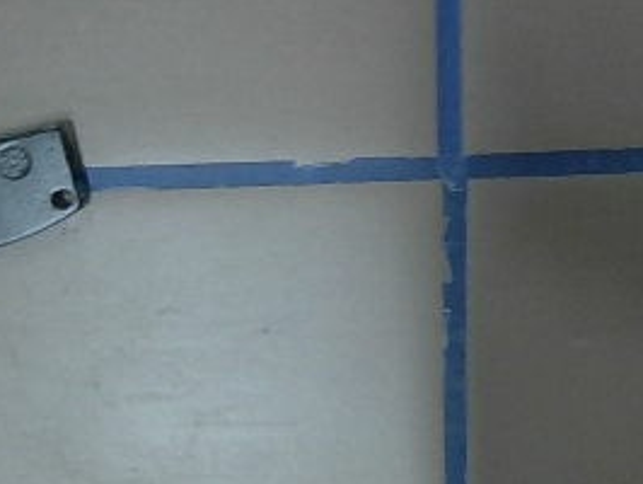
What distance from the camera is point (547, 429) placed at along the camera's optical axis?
46.3cm

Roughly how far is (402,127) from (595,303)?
10.7 centimetres

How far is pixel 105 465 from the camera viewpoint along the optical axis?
1.562 ft

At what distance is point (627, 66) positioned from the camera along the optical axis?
444 millimetres

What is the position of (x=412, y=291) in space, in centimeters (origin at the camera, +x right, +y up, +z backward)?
(3.7, -2.0, -46.0)

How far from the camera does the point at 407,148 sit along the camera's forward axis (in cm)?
45.3

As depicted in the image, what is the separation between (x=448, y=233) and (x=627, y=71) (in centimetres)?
9.4

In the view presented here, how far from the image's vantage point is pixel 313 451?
1.543 feet

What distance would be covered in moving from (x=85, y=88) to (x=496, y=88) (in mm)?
163

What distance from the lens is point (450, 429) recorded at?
1.528 ft

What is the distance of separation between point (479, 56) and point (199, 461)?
20.3 centimetres

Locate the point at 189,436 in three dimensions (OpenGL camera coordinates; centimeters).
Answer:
(-5.6, -8.3, -47.3)

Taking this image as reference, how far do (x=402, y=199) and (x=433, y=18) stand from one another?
7.1 centimetres

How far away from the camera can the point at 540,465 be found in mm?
465

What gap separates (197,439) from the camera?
1.550 feet

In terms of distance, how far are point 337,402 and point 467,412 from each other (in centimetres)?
5.5

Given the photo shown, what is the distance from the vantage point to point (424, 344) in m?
0.462

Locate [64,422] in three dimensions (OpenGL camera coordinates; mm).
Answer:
(-110, -77, -475)
